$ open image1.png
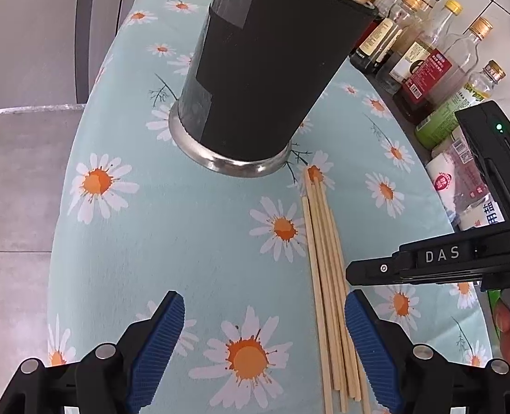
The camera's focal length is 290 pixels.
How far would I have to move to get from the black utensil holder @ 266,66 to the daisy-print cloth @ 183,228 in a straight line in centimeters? Approximately 12.1 cm
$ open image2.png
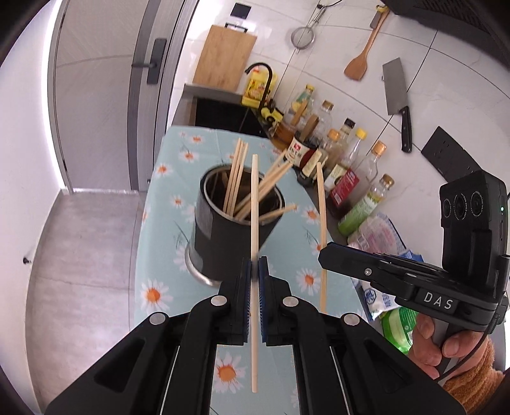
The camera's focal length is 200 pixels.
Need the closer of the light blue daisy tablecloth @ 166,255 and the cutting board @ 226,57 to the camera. The light blue daisy tablecloth
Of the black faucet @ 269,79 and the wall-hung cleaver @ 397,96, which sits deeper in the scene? The black faucet
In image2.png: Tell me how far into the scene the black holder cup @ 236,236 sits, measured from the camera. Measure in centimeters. Approximately 21.6 cm
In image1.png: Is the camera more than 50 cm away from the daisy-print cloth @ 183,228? No
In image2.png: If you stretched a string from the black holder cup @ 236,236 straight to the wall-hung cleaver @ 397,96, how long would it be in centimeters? Approximately 54.7 cm
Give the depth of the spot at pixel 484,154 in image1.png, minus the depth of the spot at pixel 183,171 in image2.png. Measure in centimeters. -34.1 cm
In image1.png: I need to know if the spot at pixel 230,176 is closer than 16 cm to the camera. No
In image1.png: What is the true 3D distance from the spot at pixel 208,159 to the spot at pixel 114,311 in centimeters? Approximately 13.6 cm
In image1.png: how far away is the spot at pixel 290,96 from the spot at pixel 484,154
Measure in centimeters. Approximately 13.0 cm
